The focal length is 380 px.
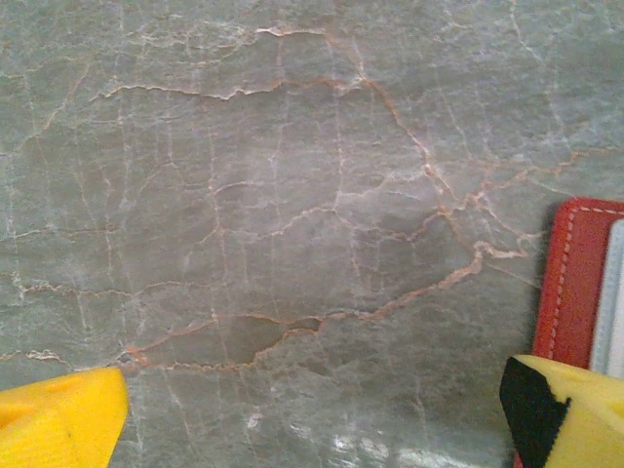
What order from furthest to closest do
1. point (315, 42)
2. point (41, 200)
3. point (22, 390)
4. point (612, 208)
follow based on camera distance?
point (41, 200) > point (315, 42) > point (612, 208) > point (22, 390)

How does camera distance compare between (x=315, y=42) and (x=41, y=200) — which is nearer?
(x=315, y=42)

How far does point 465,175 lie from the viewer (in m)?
0.115

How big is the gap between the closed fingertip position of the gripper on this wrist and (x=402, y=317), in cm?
3.9

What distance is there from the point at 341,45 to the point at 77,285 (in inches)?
5.14

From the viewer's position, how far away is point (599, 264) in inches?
4.17

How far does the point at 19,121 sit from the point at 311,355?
5.91 inches

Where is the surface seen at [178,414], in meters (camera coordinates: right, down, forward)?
(-0.046, 0.064, 0.135)

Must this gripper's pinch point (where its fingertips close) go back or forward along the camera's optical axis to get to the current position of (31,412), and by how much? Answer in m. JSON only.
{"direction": "back", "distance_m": 0.025}

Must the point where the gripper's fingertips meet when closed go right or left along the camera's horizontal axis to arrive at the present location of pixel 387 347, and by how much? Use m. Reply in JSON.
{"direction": "right", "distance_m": 0.024}

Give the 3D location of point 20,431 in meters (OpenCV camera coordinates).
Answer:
(-0.048, 0.033, 0.064)

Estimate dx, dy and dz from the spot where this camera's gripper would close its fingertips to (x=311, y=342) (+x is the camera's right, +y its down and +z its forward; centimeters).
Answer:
(0.0, 0.0, 3.1)

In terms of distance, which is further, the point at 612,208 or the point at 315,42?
the point at 315,42

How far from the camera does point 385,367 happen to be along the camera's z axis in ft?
0.391

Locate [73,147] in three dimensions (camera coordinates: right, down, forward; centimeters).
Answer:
(-9.1, -3.4, 14.9)

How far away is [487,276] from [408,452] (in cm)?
5.9

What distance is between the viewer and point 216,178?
13.4cm

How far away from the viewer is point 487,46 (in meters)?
0.115

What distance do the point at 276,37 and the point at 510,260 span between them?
0.105 metres

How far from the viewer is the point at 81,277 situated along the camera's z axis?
0.479ft

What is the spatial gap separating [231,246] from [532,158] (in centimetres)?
9.8

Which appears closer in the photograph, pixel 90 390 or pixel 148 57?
pixel 90 390

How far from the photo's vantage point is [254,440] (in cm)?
12.8

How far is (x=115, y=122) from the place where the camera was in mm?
145

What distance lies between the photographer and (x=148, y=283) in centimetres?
13.9

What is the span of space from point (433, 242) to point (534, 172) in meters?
0.035

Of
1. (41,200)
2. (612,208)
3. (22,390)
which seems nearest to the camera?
(22,390)
